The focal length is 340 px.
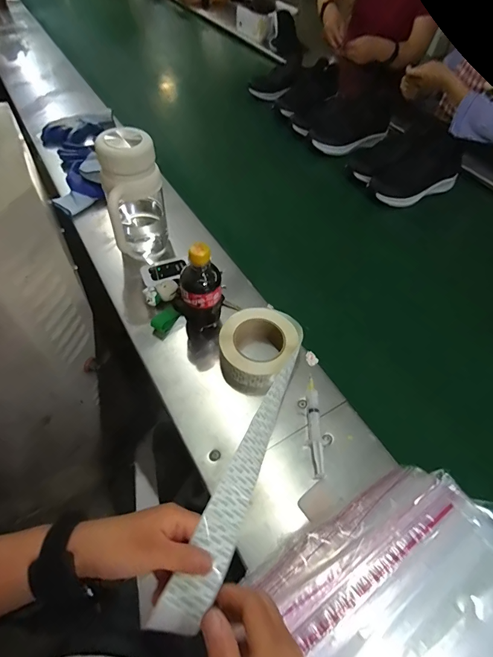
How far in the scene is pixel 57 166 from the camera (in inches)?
33.25

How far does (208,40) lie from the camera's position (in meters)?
1.828

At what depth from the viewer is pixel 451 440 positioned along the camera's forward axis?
0.659m

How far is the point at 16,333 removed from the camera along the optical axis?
573 millimetres

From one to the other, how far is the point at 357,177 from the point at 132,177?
597 mm

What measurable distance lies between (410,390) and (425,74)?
90.3 centimetres

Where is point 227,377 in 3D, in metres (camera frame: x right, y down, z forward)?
(-0.030, 0.076, 0.535)

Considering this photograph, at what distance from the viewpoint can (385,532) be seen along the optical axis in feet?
1.242

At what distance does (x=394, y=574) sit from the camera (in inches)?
13.87

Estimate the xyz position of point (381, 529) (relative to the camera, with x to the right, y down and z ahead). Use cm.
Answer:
(14.8, 22.1, 38.2)

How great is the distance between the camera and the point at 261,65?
4.970 ft

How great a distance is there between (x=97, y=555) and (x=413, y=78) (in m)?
1.331

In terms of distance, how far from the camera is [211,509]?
33.3cm

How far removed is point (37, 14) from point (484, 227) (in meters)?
2.530

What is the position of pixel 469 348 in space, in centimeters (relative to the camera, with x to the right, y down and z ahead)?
(47.5, 4.3, 73.6)

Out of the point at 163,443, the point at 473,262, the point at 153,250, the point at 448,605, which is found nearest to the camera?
the point at 448,605

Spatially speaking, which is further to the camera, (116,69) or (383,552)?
(116,69)

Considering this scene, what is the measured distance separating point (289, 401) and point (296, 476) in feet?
0.351

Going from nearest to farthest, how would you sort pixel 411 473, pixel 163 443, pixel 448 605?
pixel 448 605 → pixel 411 473 → pixel 163 443

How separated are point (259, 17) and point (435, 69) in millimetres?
894

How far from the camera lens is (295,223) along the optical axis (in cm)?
88.0

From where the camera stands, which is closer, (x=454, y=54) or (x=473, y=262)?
(x=473, y=262)
